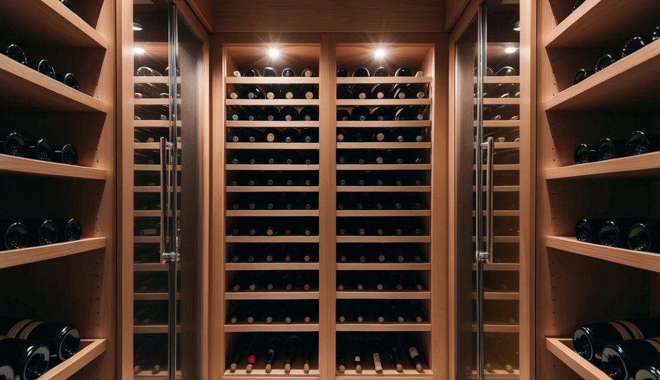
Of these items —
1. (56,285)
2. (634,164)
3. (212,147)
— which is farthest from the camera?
(212,147)

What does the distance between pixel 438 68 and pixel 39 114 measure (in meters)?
2.23

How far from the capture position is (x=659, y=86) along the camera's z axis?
1.17m

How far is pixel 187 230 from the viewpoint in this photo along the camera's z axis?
221 cm

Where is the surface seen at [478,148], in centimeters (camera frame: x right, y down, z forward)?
(77, -22, 209)

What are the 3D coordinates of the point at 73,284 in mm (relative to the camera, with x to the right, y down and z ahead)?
(-895, 331, 1362)

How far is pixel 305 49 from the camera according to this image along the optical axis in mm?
2754

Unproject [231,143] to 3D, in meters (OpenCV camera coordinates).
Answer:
(-0.64, -0.30, 2.61)

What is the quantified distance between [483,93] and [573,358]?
1.30m

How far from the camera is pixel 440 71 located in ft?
8.75

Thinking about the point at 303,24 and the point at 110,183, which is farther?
the point at 303,24

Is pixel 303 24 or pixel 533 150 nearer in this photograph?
pixel 533 150

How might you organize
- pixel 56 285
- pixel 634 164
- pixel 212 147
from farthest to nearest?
pixel 212 147, pixel 56 285, pixel 634 164

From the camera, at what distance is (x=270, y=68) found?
105 inches

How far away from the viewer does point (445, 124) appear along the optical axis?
2.67 meters

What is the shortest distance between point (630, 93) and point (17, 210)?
6.72ft

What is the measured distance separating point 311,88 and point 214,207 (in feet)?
3.45

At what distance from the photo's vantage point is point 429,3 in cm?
266

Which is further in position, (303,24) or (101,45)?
(303,24)

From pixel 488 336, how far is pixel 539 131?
106 centimetres

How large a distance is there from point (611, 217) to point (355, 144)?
1.49m

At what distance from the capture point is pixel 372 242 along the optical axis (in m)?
2.60

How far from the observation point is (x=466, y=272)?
7.57 feet
